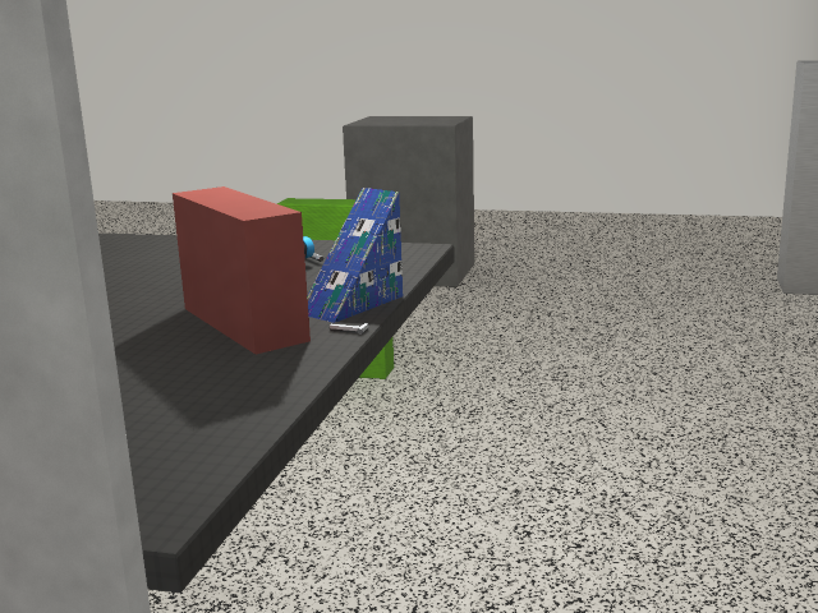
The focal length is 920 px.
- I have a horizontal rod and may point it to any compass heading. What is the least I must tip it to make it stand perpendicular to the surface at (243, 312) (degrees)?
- 0°
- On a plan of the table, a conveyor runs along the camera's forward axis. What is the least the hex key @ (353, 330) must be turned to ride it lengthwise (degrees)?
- 68°
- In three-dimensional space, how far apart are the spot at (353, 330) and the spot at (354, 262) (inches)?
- 4.1 in
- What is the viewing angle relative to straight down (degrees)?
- 72°
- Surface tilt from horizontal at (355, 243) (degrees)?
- 47°
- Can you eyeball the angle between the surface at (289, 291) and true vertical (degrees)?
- 0°
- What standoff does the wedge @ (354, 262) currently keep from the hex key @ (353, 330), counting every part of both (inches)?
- 0.9 in
